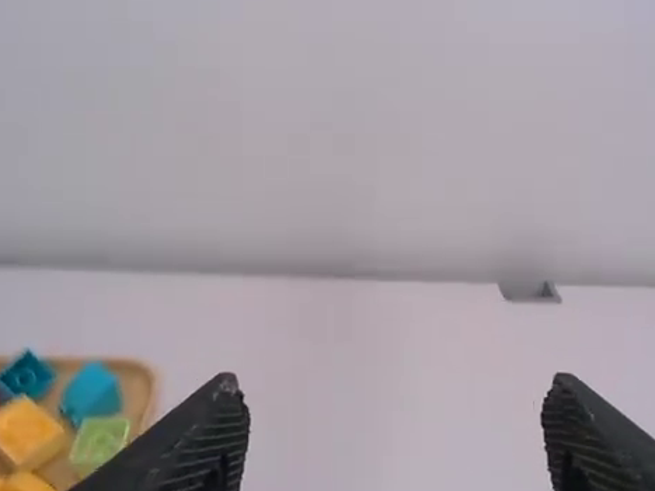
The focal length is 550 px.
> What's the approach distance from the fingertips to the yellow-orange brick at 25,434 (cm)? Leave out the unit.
19.4
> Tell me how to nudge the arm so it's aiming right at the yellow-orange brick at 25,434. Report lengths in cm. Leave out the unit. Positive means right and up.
(-24.9, -23.0)
